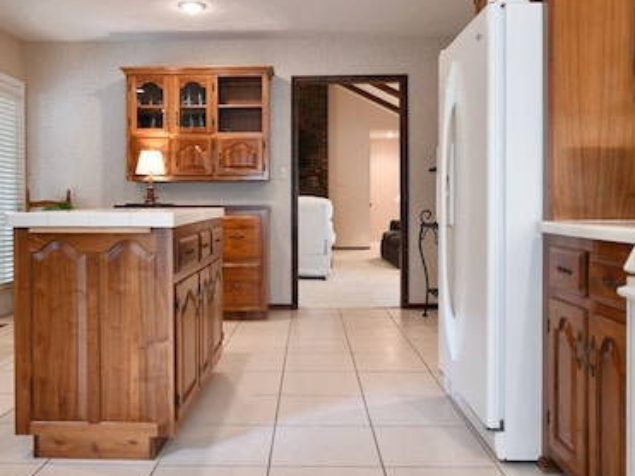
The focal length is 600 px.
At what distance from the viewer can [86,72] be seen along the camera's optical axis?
5210mm

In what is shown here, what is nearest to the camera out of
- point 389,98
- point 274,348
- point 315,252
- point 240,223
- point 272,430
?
point 272,430

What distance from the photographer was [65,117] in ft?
17.2

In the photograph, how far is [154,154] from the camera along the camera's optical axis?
189 inches

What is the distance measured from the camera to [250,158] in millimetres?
4966

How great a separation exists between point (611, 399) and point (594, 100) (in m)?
1.07

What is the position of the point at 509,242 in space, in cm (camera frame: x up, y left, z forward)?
(-1, -70, 224)

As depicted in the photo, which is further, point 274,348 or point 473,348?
point 274,348

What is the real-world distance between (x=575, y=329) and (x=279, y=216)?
3493mm

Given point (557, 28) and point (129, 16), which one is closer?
point (557, 28)

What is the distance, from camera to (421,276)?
5383 mm

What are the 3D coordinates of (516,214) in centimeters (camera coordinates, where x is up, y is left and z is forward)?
(9, -72, 223)

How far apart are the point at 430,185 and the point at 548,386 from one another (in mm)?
3246

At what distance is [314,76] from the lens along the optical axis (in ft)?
17.0

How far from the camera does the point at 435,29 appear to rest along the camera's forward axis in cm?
496

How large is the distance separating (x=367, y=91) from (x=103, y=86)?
22.0 ft

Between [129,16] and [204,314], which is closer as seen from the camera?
[204,314]

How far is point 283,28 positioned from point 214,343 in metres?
2.85

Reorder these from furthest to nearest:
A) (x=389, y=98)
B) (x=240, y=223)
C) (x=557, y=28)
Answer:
(x=389, y=98)
(x=240, y=223)
(x=557, y=28)

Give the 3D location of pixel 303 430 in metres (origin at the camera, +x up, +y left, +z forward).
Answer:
(-0.81, 0.06, 2.57)

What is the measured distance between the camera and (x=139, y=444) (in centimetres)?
226

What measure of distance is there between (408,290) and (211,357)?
2.71m

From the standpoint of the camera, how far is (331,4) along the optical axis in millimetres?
4250
